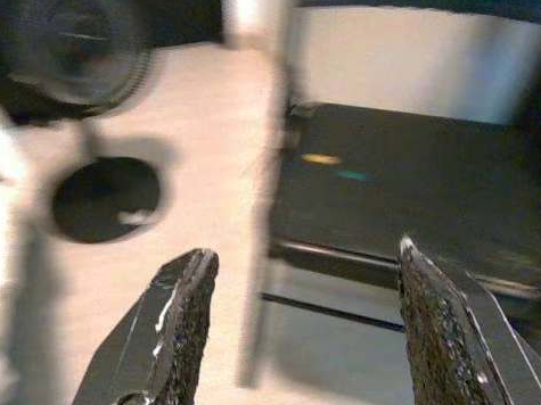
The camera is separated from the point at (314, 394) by 870mm.
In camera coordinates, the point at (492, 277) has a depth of 575mm.
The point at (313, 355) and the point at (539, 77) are 632mm apart.
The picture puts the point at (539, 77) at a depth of 811mm.
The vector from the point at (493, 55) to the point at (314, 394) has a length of 678mm.
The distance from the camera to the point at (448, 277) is 96mm.
